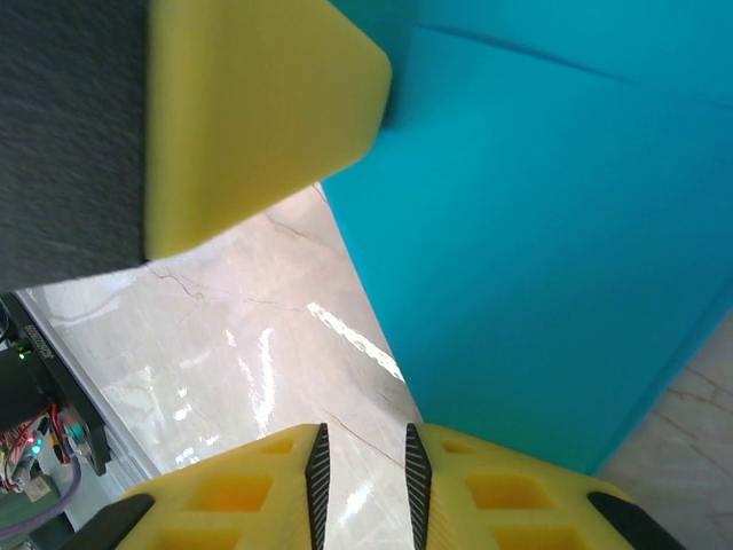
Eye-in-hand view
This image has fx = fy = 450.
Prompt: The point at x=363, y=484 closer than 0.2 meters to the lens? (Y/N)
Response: Y.

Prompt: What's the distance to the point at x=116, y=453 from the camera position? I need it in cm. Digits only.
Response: 32.2

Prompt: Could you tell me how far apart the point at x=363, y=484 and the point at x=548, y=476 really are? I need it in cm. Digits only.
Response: 6.1

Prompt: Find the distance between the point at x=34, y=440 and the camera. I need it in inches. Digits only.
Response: 15.4

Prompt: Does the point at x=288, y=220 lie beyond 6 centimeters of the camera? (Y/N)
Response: Y.

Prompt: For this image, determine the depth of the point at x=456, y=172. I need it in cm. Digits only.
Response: 6.8

